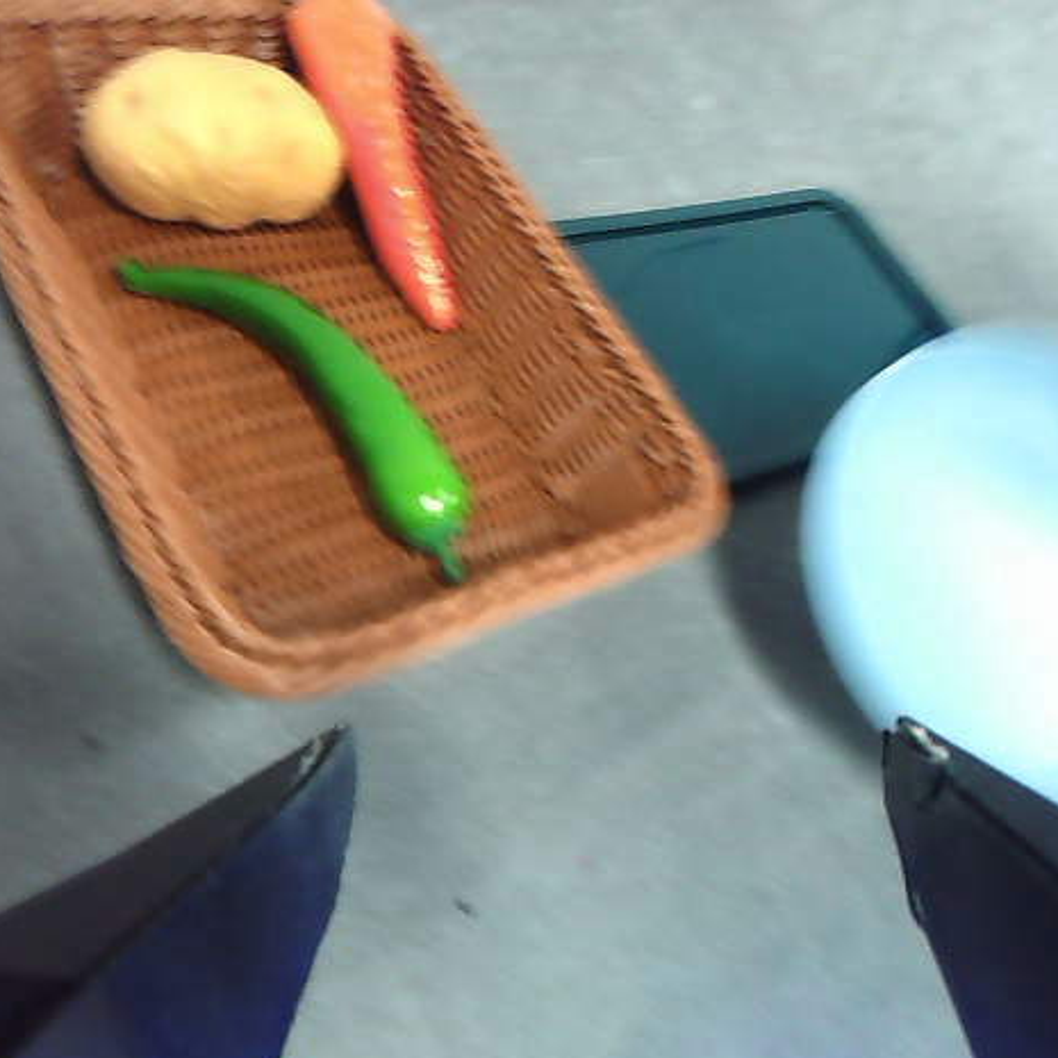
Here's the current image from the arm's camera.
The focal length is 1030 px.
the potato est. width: 0.06 meters
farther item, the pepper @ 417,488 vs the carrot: the carrot
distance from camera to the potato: 0.38 meters
